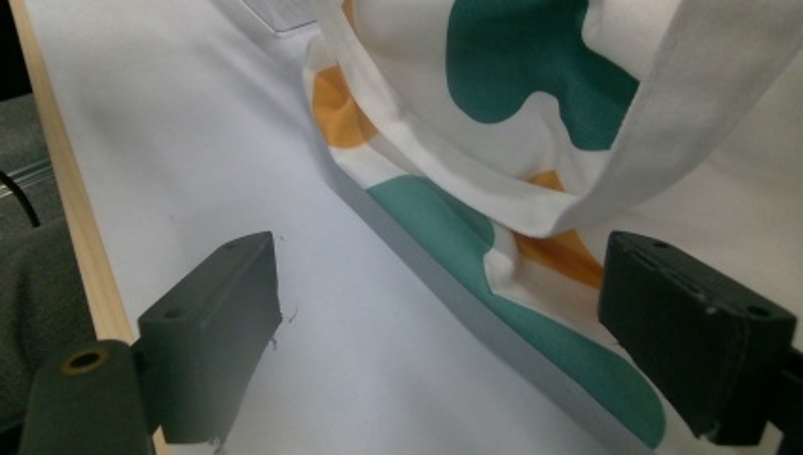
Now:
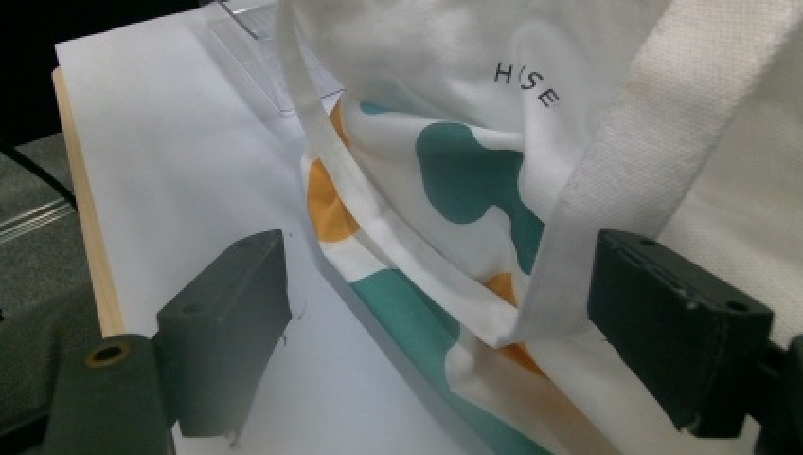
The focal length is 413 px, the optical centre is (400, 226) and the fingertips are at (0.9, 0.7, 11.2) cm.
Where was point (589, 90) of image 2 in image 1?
out of view
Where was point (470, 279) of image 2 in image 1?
[508, 178]
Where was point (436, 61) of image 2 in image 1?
out of view
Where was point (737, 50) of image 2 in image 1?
out of view
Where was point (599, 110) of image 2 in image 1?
out of view
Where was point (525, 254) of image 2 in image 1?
[588, 130]
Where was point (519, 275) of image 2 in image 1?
[573, 160]
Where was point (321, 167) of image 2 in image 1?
[327, 74]
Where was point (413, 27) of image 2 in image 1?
out of view
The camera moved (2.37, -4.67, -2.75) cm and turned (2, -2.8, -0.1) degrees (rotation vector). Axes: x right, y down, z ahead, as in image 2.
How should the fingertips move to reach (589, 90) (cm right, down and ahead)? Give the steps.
In image 1: out of view, so can't triangulate
Depth ≈ 15.5 cm
Right of the camera = (x - centre x) * depth / focal length = (589 - 400) * 15.5 / 413 = 7.1 cm
Down from the camera = (y - centre y) * depth / focal length = (90 - 226) * 15.5 / 413 = -5.1 cm
Offset = (right, down, depth) - fingertips = (7.1, -5.1, 15.5) - (0.9, 0.7, 11.2) = (6.2, -5.8, 4.3) cm
Between the fingers? no
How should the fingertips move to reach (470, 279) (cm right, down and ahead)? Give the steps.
In image 1: (508, 178)
Lens distortion: small
With the camera's turn undone = (508, 178) rotated by (-2, 2.8, 0.1) degrees = (530, 192)
Shift in y = 192 - 279 = -87 px
Pixels from centre = 192 - 226 = -34 px
Depth = (focal length * move down - pixels from centre * move ahead) / shift = (413 * (-4.67) - (-34) * (-2.75)) / (-87) = (-1928.71 - 93.5) / (-87) = -2022.21 / (-87) = 23.2 cm
Right of the camera = (x - centre x) * depth / focal length = (470 - 400) * 23.2 / 413 = 3.9 cm
Down from the camera = (y - centre y) * depth / focal length = (279 - 226) * 23.2 / 413 = 3.0 cm
Offset = (right, down, depth) - fingertips = (3.9, 3.0, 23.2) - (0.9, 0.7, 11.2) = (3.0, 2.3, 12.0) cm
Between the fingers? no
